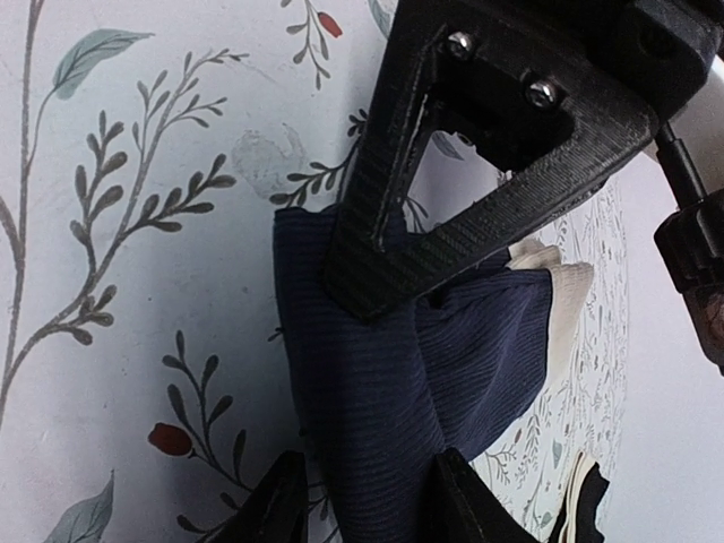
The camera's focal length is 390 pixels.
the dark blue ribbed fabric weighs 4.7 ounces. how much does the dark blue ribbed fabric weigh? 4.7 ounces
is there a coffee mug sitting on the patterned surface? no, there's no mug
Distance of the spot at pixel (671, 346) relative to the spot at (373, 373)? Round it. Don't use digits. fifty-eight centimetres
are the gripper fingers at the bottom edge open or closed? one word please open
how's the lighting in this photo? rather dim, with shadows near the bottom
